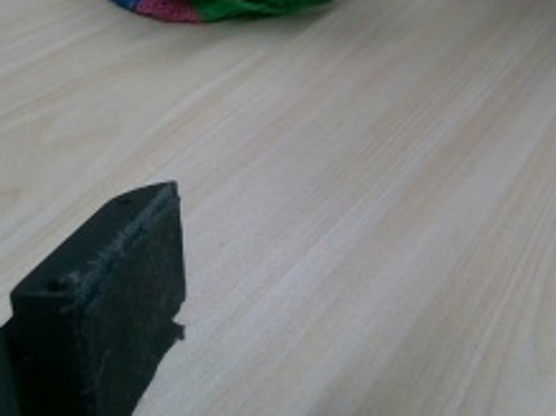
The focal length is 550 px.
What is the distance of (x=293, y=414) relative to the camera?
0.151 m

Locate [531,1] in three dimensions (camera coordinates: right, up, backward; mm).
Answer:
(140, 114, -285)

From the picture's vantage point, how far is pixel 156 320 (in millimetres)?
87

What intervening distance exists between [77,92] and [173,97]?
1.47 inches

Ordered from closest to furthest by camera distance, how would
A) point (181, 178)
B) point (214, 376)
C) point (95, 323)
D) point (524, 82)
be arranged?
point (95, 323)
point (214, 376)
point (181, 178)
point (524, 82)

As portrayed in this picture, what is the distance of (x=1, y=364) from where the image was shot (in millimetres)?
66

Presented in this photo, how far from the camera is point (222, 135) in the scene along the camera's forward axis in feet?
0.701

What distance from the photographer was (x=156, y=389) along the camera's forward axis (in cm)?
15.5

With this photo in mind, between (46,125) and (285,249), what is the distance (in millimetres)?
103

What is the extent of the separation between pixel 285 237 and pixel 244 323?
0.109 feet

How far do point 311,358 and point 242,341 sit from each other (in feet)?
0.068

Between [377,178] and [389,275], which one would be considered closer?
[389,275]

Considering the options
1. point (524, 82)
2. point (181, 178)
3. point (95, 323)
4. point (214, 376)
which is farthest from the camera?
point (524, 82)

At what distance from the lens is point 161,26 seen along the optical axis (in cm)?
25.3

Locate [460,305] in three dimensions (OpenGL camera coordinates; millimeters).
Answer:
(58, -31, -172)

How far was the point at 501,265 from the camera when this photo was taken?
0.595 feet

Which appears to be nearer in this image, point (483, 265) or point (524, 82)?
point (483, 265)

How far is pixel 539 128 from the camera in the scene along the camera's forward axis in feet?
0.733

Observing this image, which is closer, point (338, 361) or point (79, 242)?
point (79, 242)

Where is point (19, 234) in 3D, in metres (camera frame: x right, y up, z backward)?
(-0.081, -0.008, -0.184)

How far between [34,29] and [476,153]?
0.197 m

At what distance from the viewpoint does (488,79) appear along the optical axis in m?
0.242
